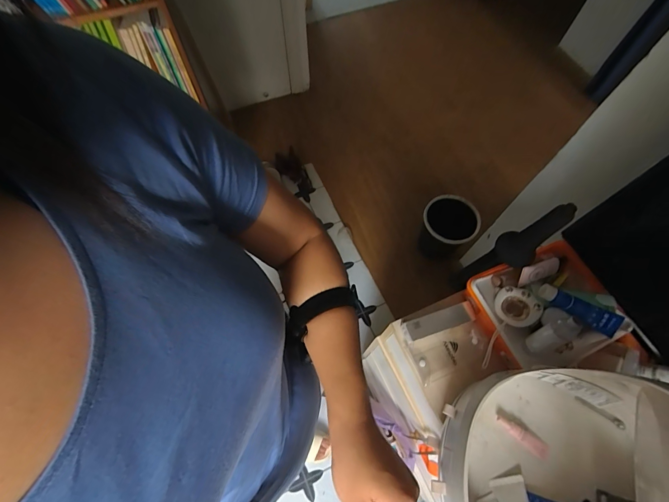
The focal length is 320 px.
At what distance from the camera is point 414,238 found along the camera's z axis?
1675mm

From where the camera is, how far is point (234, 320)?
8.72 inches

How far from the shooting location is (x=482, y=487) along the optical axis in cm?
46.1

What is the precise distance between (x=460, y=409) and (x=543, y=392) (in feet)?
0.43

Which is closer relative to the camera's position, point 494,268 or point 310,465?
point 494,268

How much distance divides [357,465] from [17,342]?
249mm

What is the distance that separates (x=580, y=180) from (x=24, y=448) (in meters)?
1.15

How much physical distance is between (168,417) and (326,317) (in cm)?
17.7

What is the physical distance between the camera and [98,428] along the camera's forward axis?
0.15m

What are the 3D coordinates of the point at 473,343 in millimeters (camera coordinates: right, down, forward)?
(284, 190, 662)

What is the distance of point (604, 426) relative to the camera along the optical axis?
1.615 feet

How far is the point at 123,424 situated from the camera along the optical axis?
0.16 meters

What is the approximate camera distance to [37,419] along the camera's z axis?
0.14 meters

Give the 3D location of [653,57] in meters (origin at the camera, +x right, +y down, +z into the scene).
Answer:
(0.617, -0.375, 0.625)

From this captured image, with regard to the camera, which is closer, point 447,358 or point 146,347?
point 146,347

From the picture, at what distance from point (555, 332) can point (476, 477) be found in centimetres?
26.3

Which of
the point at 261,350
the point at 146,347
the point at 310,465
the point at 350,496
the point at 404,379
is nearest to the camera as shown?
the point at 146,347

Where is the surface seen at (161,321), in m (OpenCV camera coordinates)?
(-0.098, 0.040, 0.182)

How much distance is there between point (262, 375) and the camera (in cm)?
24.6

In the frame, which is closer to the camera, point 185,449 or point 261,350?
point 185,449

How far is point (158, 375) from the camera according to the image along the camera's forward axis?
0.18 metres

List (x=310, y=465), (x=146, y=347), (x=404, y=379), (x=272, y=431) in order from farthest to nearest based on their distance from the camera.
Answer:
1. (x=310, y=465)
2. (x=404, y=379)
3. (x=272, y=431)
4. (x=146, y=347)

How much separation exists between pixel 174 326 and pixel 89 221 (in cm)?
7.1
